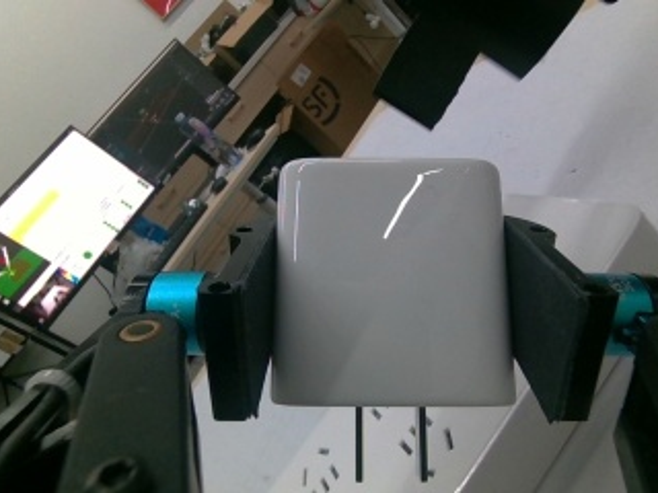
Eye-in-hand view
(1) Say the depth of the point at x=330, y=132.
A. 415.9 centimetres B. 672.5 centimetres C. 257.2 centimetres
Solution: C
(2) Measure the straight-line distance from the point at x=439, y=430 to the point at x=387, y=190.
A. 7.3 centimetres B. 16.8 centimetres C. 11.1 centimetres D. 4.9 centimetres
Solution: C
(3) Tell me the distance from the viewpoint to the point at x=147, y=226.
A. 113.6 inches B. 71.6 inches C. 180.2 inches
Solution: B
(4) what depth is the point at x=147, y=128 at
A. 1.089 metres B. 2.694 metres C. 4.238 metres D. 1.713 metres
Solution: D
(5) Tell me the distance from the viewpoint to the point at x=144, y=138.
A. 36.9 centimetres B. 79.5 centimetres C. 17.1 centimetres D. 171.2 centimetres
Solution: D
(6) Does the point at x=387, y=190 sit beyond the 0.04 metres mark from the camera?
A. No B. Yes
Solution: B
